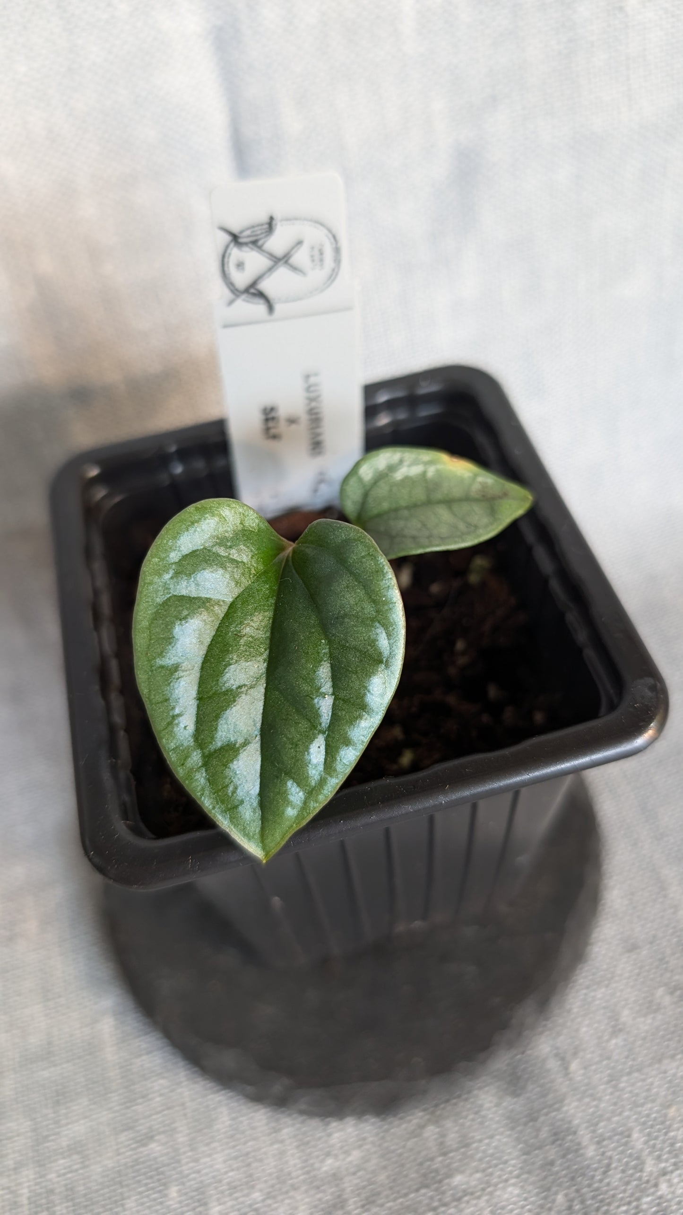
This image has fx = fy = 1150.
Measured across, the white plastic plant label comes to 2.0 centimetres.
Seen from the camera, the anthurium plant @ (294, 633) lies at a depth of 14.7 centimetres.
